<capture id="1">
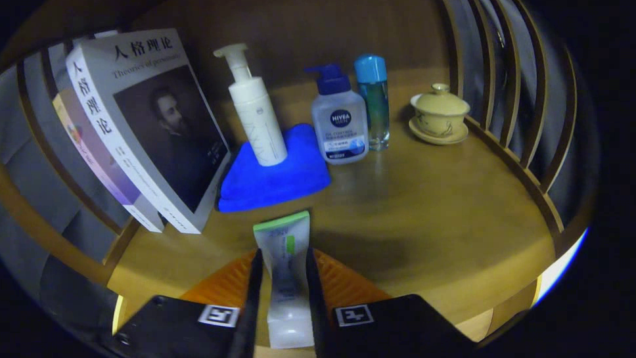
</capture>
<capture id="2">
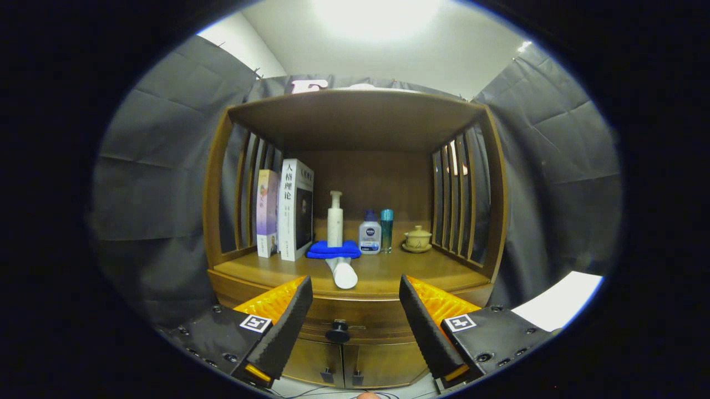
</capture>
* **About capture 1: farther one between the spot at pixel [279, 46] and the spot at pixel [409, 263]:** the spot at pixel [279, 46]
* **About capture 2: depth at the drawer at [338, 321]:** 231 mm
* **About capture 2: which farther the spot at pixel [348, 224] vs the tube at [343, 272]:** the spot at pixel [348, 224]
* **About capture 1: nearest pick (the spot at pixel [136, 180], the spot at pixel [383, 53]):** the spot at pixel [136, 180]
